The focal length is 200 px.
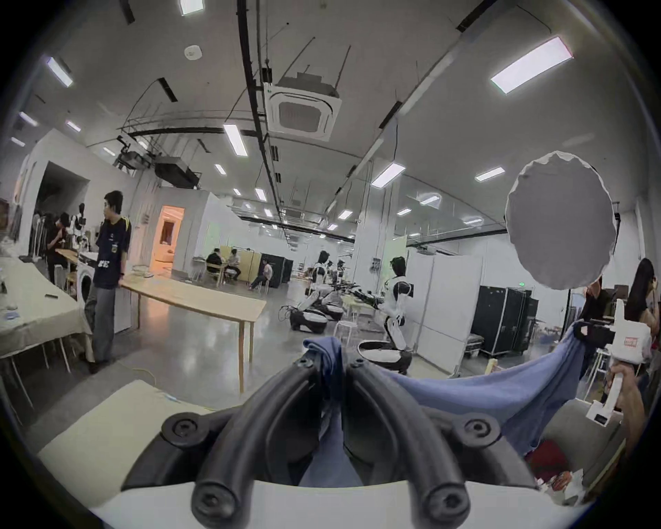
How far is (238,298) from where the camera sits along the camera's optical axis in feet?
6.222

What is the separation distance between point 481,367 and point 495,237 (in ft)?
17.613

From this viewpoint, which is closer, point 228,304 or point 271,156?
point 228,304

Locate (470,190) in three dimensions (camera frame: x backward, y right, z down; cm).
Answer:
(-578.3, 522.3, -278.6)

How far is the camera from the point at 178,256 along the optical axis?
535.9cm

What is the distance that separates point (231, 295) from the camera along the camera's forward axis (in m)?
1.922

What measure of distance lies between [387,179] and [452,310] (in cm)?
299.9

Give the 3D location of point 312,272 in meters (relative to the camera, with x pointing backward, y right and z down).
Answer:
(-3.585, -0.330, 0.135)

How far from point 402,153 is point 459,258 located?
4.116m

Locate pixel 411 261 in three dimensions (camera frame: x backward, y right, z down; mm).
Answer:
(-3798, 1653, -83)

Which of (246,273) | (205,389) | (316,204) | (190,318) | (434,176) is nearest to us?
(205,389)

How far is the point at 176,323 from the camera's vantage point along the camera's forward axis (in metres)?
2.353

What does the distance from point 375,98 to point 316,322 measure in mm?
4913

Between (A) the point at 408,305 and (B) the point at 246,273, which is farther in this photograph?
(B) the point at 246,273

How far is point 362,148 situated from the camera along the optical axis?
208.42 inches

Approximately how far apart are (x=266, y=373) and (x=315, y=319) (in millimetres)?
1648

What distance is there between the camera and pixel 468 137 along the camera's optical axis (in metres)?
3.462

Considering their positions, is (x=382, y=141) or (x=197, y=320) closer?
(x=197, y=320)

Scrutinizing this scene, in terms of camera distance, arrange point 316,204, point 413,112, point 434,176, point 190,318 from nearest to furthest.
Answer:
point 190,318 < point 413,112 < point 434,176 < point 316,204

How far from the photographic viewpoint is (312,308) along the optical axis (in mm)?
3987

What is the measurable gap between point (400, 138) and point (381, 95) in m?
1.539

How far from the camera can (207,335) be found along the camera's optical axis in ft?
7.838

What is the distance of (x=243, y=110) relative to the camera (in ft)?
12.393
